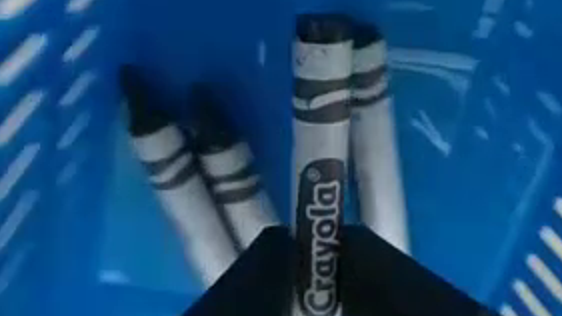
What depth would a depth sensor at the camera report for the point at <373, 87>? In cm, please. Round it. Answer: About 11 cm.
Say the depth of the point at <419, 129>. In cm, please. Round it. Answer: About 12 cm.
Tell me which of the point at <263, 303> and the point at <447, 41> is more distant from the lens. Answer: The point at <447, 41>.
I want the depth gap: how far behind the point at <73, 109> is the point at <503, 271>? In cm, please. Round it. Answer: About 5 cm.
What is the distance between the camera and the point at <369, 137>? In cm, please. Round it. Answer: About 11 cm.
